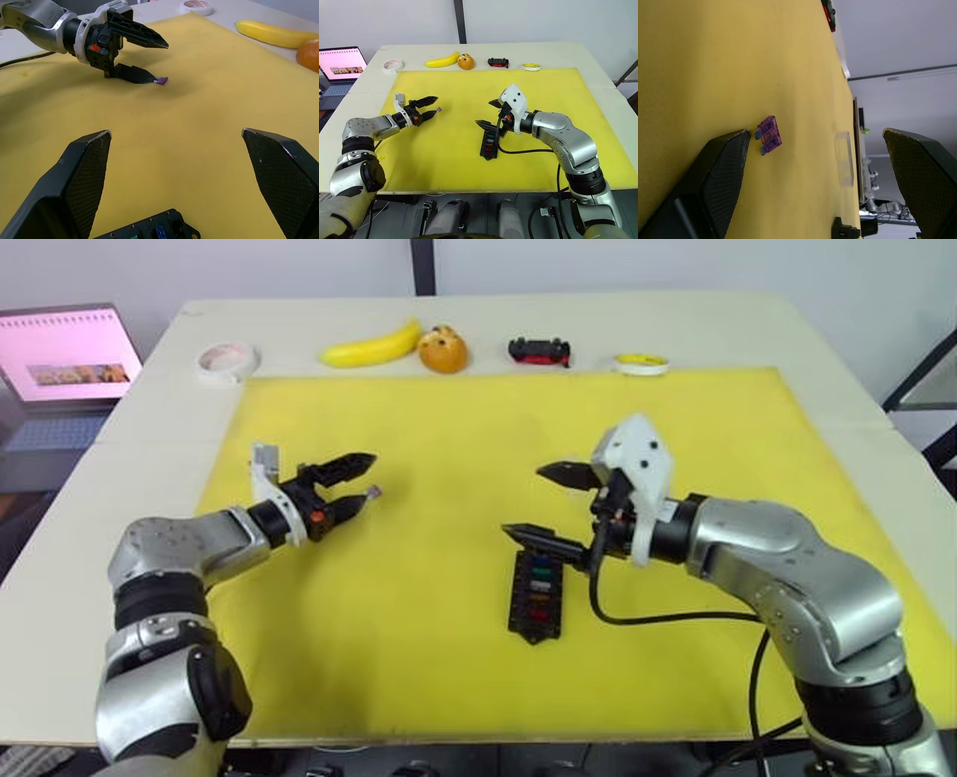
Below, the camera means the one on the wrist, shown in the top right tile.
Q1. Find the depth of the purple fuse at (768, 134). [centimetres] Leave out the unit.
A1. 11.5

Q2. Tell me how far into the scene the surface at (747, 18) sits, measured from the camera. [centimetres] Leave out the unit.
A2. 11.7

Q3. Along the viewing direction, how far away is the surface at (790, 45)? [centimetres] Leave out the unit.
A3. 17.9

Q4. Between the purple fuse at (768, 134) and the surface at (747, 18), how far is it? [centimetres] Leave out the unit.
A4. 7.2

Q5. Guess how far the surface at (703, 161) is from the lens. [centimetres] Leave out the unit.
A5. 6.7

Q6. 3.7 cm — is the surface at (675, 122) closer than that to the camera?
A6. nope

